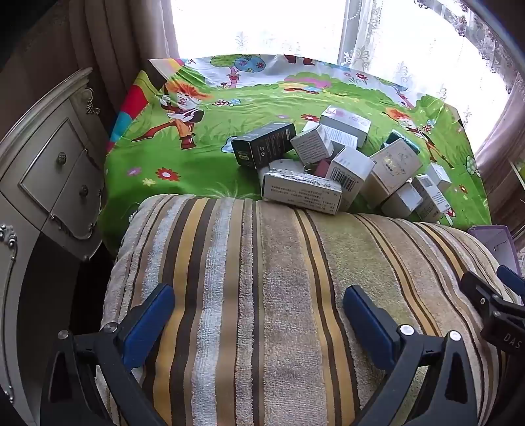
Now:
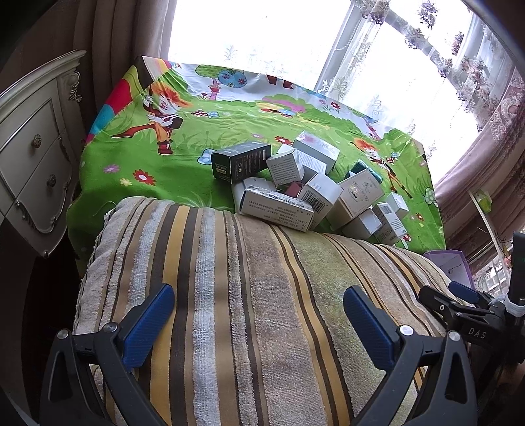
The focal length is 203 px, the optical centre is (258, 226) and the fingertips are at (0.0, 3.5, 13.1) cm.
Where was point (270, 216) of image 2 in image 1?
[294, 199]
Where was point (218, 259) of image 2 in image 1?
[230, 253]
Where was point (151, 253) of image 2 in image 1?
[164, 251]
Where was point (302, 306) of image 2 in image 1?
[320, 307]
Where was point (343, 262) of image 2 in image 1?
[376, 249]
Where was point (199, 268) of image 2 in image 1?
[209, 264]
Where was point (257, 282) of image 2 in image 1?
[271, 279]
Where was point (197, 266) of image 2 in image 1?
[207, 261]
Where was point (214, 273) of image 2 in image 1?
[224, 268]
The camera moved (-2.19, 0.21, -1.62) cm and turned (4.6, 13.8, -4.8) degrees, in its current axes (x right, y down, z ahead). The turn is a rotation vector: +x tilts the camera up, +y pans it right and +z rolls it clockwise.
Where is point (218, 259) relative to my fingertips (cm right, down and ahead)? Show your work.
Match in image 1: (230, 253)
Lens distortion: small
Corrected for the turn = (230, 253) rotated by (-4.6, -13.8, 4.8) degrees = (173, 267)
Disparity in x = 173 - 218 = -45 px
Pixels from centre = 173 - 258 = -85 px
Depth = (focal length * move right - pixels from centre * move ahead) / disparity = (203 * (-2.19) - (-85) * (-1.62)) / (-45) = (-444.57 - 137.7) / (-45) = -582.27 / (-45) = 12.9 cm
Right of the camera = (x - centre x) * depth / focal length = (218 - 258) * 12.9 / 203 = -2.5 cm
Down from the camera = (y - centre y) * depth / focal length = (259 - 226) * 12.9 / 203 = 2.1 cm
From the fingertips = (right, down, depth) - fingertips = (-2.5, 2.1, 12.9) - (0.0, 3.5, 13.1) = (-2.5, -1.4, -0.2) cm
Between the fingers? maybe
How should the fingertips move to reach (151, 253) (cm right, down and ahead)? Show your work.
Match in image 1: (164, 251)
Lens distortion: large, but it has little effect on this depth
Corrected for the turn = (164, 251) rotated by (-4.6, -13.8, 4.8) degrees = (91, 262)
Disparity in x = 91 - 151 = -60 px
Pixels from centre = 91 - 258 = -167 px
Depth = (focal length * move right - pixels from centre * move ahead) / disparity = (203 * (-2.19) - (-167) * (-1.62)) / (-60) = (-444.57 - 270.54) / (-60) = -715.11 / (-60) = 11.9 cm
Right of the camera ~ -7.0 cm
Down from the camera ~ 1.8 cm
From the fingertips = (right, down, depth) - fingertips = (-7.0, 1.8, 11.9) - (0.0, 3.5, 13.1) = (-7.0, -1.7, -1.2) cm
Between the fingers? no
